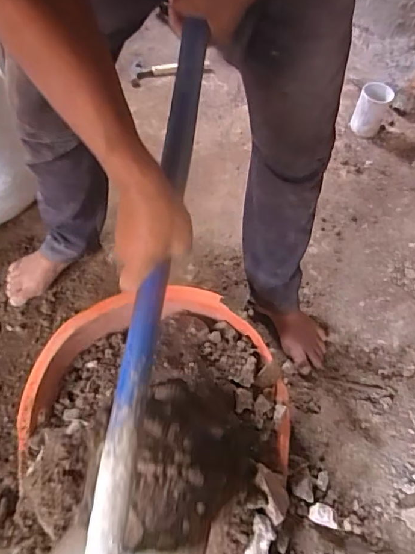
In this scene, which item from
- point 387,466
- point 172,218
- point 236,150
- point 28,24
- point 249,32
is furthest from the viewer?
point 236,150

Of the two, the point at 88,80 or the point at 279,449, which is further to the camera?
the point at 279,449

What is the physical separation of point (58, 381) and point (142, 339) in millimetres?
416

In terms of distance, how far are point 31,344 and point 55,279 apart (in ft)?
0.478

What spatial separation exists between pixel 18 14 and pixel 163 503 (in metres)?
0.578

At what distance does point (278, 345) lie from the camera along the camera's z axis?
96.5cm

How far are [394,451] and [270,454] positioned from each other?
25.1cm

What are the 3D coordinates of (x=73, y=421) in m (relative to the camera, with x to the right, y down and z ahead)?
(-0.212, 0.224, 0.782)

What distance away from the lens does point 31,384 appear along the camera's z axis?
0.791 m

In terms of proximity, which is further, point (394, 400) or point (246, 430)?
point (394, 400)

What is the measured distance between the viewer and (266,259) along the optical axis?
90.5cm

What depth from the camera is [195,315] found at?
89.3 cm

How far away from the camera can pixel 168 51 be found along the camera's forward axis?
1355 mm

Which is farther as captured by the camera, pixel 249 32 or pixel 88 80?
pixel 249 32

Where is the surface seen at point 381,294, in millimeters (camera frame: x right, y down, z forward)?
(385, 36, 1017)

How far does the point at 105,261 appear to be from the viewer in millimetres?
1053

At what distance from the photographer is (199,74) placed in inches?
20.57

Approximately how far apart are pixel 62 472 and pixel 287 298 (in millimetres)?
499

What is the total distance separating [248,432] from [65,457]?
0.919ft

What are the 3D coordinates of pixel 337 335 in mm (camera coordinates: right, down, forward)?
(274, 118, 979)

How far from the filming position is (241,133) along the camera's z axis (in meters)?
1.286

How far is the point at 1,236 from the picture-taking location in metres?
1.097

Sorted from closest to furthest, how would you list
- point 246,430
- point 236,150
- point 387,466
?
1. point 246,430
2. point 387,466
3. point 236,150
